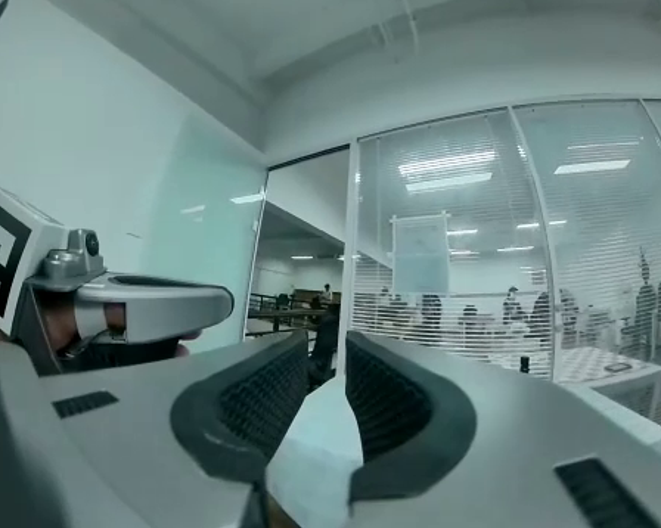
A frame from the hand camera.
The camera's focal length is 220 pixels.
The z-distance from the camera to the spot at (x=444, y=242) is 114 centimeters.
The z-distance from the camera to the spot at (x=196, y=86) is 141 centimeters.
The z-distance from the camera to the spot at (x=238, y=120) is 182 centimeters.
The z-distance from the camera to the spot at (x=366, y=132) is 143 centimeters.
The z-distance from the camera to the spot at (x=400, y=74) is 136 centimeters.
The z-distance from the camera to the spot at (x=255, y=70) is 170 centimeters.
